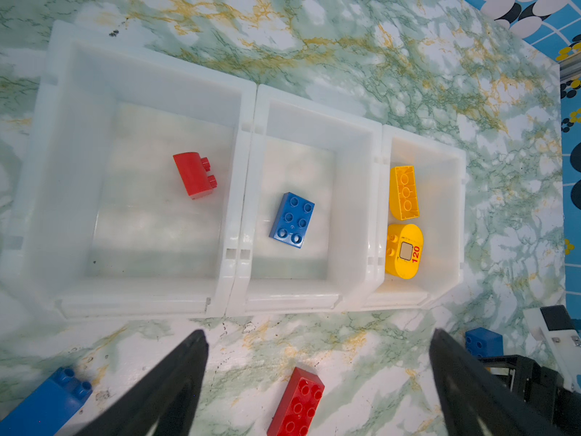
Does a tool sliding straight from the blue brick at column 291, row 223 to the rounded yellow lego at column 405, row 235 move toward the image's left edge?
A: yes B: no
B
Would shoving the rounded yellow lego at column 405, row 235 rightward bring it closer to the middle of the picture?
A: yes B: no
B
